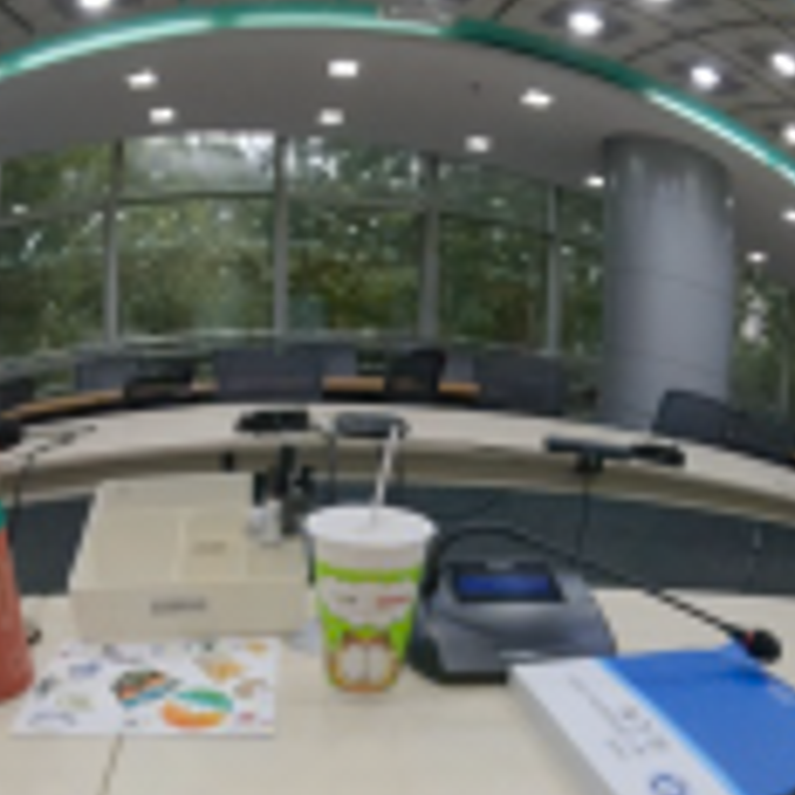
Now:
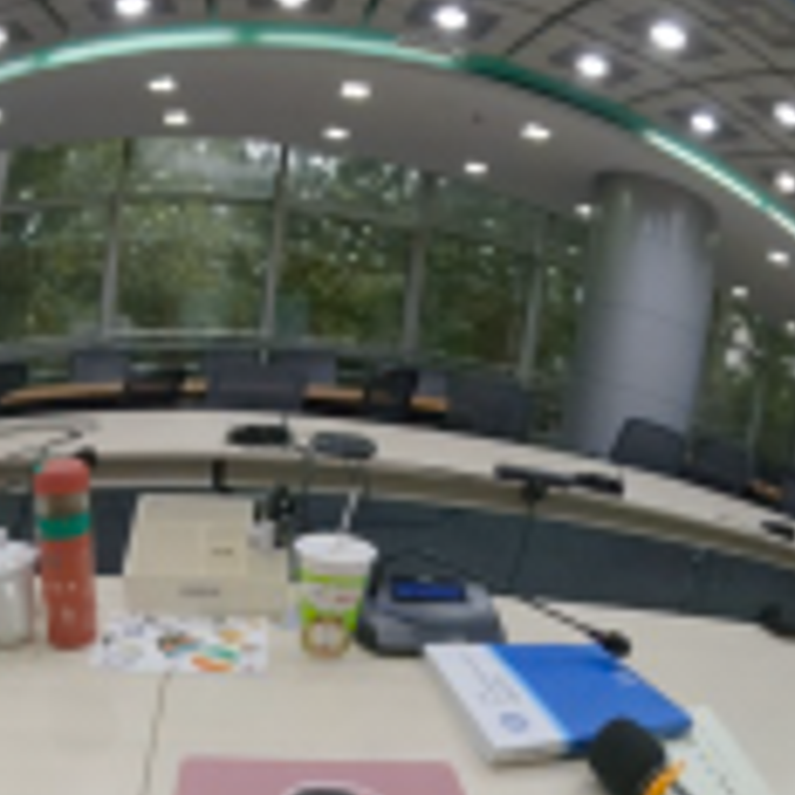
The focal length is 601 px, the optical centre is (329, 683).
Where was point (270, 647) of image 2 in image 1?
[281, 683]
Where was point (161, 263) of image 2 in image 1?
[168, 274]
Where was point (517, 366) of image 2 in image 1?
[542, 348]
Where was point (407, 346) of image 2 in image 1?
[428, 334]
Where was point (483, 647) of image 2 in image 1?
[593, 663]
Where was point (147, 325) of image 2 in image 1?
[157, 333]
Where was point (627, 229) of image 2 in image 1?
[641, 195]
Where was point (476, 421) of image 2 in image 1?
[508, 403]
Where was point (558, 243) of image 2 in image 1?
[570, 219]
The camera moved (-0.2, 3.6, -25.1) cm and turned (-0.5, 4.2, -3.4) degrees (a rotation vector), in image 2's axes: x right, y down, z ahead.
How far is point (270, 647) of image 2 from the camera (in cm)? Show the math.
Same point in image 1: (281, 683)
Lens distortion: small
Corrected for the turn = (281, 683) rotated by (0.5, -4.2, 3.4) degrees = (237, 674)
Parallax in x = 237 - 270 = -33 px
Pixels from centre = 237 - 329 = -92 px
Depth = (focal length × move right - pixels from centre × move ahead) / parallax = (601 × (-0.2) - (-92) × (-25.1)) / (-33) = (-120.2 - 2309.2) / (-33) = -2429.4 / (-33) = 73.6 cm
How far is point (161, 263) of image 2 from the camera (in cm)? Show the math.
Same point in image 1: (168, 274)
Lens distortion: too large to triangulate
Depth ≈ 406.2 cm
